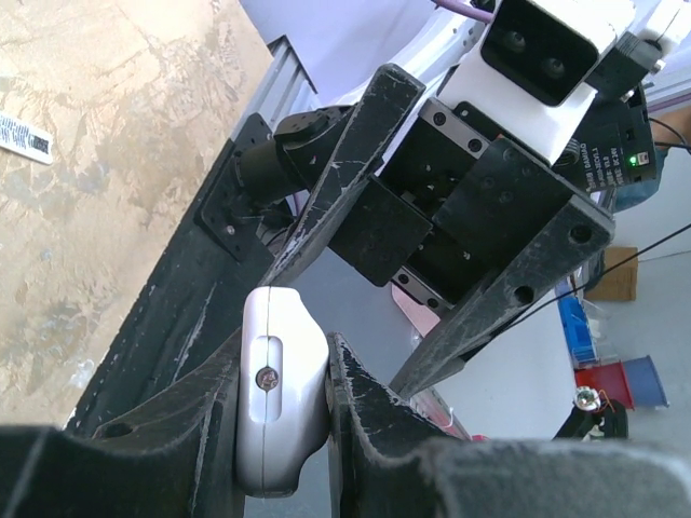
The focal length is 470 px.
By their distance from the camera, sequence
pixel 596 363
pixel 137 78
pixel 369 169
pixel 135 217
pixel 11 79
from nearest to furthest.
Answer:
pixel 369 169 → pixel 11 79 → pixel 135 217 → pixel 137 78 → pixel 596 363

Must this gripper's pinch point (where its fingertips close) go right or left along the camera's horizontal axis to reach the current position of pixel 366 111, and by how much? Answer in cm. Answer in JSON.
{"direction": "right", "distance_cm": 2.6}

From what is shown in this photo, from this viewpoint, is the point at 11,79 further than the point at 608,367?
No

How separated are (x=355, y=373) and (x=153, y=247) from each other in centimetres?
31.3

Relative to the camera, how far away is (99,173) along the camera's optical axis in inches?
13.41

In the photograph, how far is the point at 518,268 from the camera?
0.19 m

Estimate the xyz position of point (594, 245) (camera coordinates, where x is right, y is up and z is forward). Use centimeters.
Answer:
(9.7, 0.5, 18.6)

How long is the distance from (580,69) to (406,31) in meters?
0.55

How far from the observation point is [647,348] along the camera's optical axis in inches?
102.16

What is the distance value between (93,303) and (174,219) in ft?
0.37

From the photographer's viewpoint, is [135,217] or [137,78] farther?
[137,78]

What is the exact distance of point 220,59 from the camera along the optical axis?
0.53 meters

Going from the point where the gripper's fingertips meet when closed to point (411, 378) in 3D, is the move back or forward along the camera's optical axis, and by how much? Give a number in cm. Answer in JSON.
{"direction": "forward", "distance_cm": 3.9}

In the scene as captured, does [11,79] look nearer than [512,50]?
No

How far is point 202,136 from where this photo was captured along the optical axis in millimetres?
463

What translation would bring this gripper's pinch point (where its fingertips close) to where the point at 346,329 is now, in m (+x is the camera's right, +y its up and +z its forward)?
(0.017, -0.072, 0.493)

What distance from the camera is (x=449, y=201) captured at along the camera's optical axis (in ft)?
0.71

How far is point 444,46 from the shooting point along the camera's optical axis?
479 millimetres

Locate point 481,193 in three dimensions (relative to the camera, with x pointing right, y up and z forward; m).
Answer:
(0.060, 0.029, 0.210)

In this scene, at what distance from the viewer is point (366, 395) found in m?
0.09

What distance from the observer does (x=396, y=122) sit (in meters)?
0.20

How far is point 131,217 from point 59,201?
58 mm

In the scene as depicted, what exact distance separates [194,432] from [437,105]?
17.9 cm

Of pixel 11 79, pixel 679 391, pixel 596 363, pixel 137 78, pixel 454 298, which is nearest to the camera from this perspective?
pixel 454 298

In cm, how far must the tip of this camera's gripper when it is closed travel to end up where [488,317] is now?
8.7

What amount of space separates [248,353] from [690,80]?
80.8 centimetres

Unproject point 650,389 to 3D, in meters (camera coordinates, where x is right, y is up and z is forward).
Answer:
(1.503, -0.643, 2.360)
